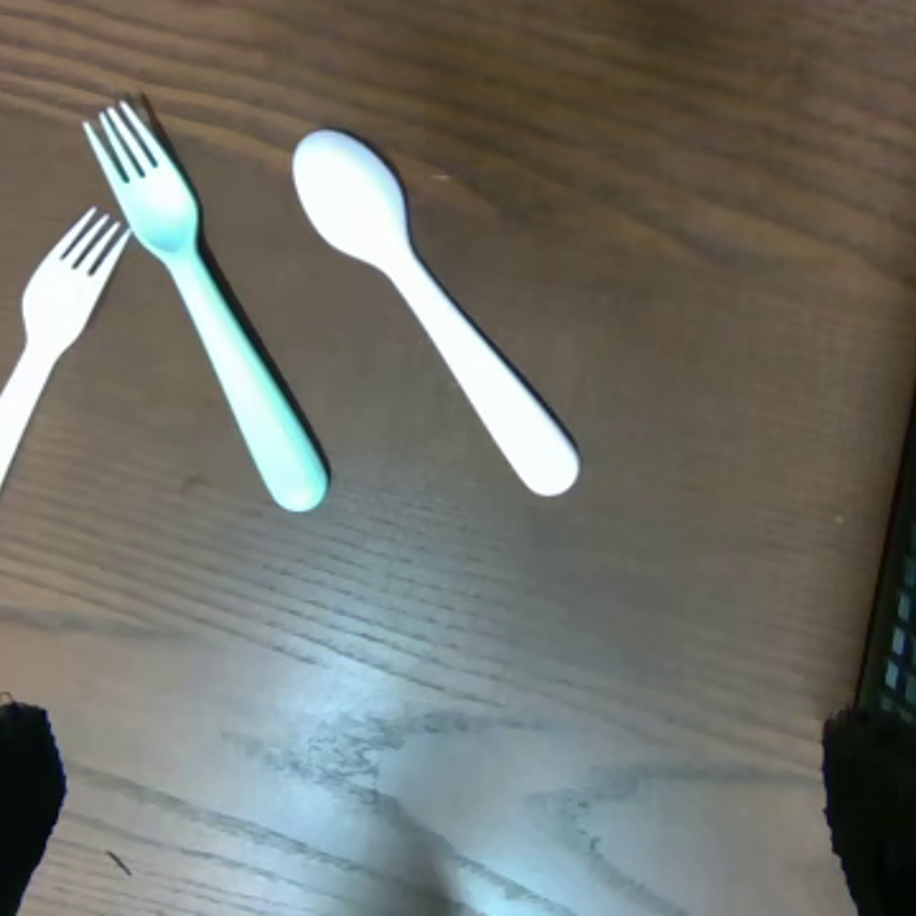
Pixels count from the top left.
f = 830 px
Question: Range to the white spoon near (349, 187)?
Answer: About 30.2 centimeters.

Question: Range to the mint-green plastic fork near (156, 199)?
Answer: About 30.5 centimeters.

Question: Range to the white fork near (72, 276)?
Answer: About 30.9 centimeters.

Question: Gripper needs to face the mint-green plastic fork near (156, 199). What's the shift across and up/down?
Answer: 10.2 centimeters to the left, 2.4 centimeters up.

Question: Calculate the tool-frame translation, excluding approach, that aligns the gripper with the white spoon near (349, 187).
Answer: 3.0 centimeters to the left, 2.8 centimeters up.

Question: What lateral correction lines the TCP up with the white fork near (72, 276)?
Answer: 13.4 centimeters to the left.

